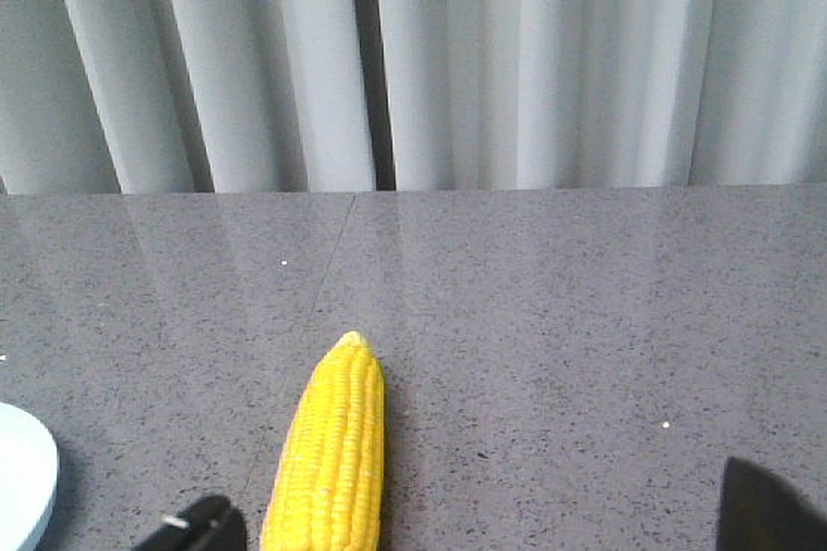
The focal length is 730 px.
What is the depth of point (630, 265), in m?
0.567
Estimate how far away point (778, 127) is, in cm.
67.3
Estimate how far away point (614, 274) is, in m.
0.557
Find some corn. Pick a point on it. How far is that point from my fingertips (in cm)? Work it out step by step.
Where the fingertips would meet: pixel (491, 542), depth ≈ 11.7 cm
Corn: pixel (320, 530), depth ≈ 30.1 cm
Ahead = object depth - fingertip depth = 30.1 - 11.7 = 18.4 cm
Right of the fingertips ≈ -6.5 cm
Down from the fingertips ≈ 4.5 cm
Distance = √(ahead² + right² + down²) = √(18.4² + (-6.5)² + 4.5²) = 20.0 cm
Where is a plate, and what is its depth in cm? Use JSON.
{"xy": [27, 447], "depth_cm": 39.0}
